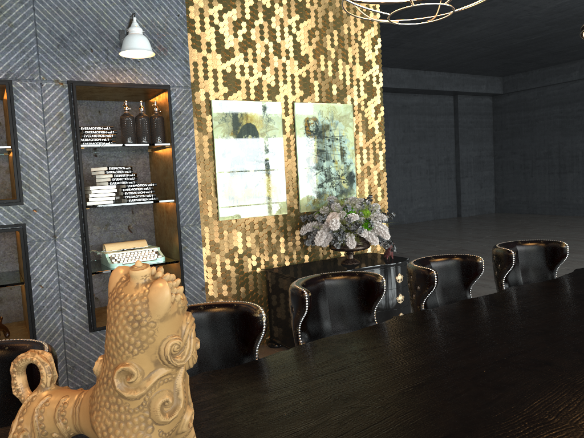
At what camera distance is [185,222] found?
4127mm

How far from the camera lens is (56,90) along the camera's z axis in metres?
3.60

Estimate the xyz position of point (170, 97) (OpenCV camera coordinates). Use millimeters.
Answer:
(-964, -923, 4022)

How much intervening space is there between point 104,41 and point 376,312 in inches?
127

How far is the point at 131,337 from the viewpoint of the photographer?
0.96 meters

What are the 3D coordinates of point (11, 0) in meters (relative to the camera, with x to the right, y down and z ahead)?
(-1.91, -1.45, 3.44)

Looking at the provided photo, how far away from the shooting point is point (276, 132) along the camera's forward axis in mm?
4807

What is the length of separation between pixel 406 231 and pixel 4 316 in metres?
10.4

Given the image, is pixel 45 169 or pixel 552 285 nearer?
pixel 552 285

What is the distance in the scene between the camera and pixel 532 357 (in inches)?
68.8

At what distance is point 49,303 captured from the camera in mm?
3620

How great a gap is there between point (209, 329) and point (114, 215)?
2.72m

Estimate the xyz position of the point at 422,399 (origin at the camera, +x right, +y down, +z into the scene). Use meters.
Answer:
(0.38, 0.54, 1.48)

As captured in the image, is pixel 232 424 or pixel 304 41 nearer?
pixel 232 424

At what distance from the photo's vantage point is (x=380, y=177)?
5.54 metres

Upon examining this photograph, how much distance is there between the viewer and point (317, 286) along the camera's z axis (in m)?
2.46

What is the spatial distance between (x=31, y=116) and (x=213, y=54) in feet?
5.40

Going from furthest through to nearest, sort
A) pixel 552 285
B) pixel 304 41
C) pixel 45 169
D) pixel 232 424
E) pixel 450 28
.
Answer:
pixel 450 28, pixel 304 41, pixel 45 169, pixel 552 285, pixel 232 424

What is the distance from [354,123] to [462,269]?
2.80 meters

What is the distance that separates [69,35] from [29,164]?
0.97 m

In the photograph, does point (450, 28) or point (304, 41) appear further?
point (450, 28)

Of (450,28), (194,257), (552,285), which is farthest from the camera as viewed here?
(450,28)

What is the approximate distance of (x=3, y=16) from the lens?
3414mm
